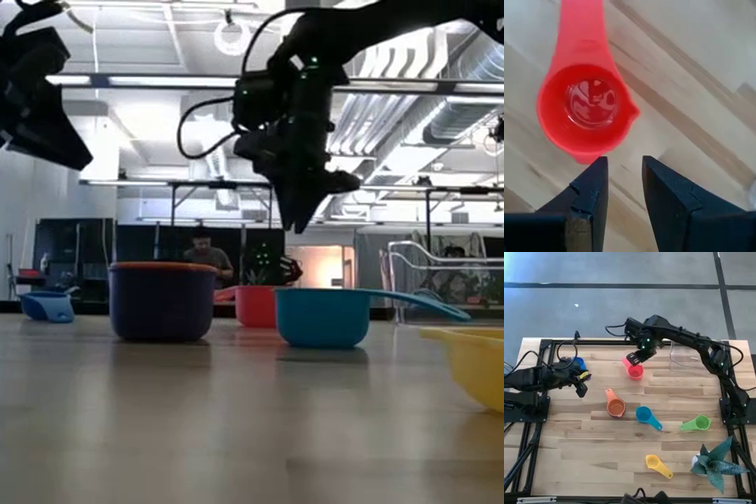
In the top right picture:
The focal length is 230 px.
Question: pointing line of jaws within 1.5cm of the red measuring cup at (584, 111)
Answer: no

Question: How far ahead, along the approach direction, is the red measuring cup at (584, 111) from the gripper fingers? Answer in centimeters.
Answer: 11.5cm

